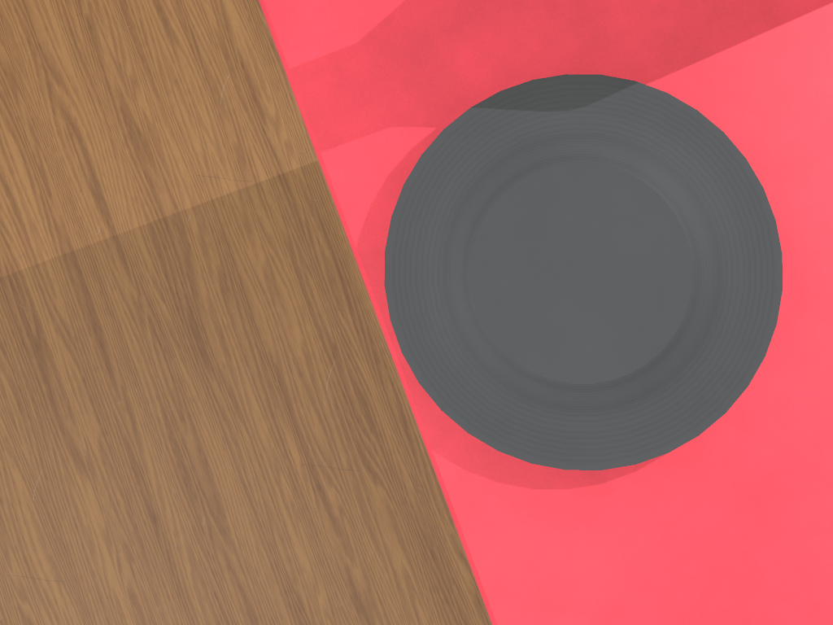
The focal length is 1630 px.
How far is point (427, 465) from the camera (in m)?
1.57
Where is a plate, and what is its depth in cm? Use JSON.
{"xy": [583, 272], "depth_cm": 75.2}
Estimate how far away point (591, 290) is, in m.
0.75
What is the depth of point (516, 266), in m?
0.75
